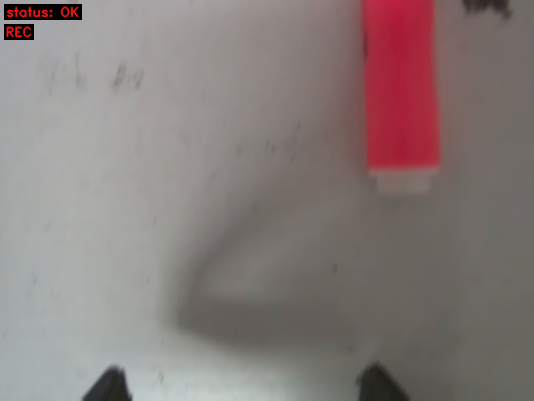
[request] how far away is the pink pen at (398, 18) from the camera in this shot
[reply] 0.080 m.
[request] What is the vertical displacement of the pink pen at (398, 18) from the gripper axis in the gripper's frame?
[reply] 0.079 m up.
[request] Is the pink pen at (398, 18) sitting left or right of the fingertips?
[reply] Right.
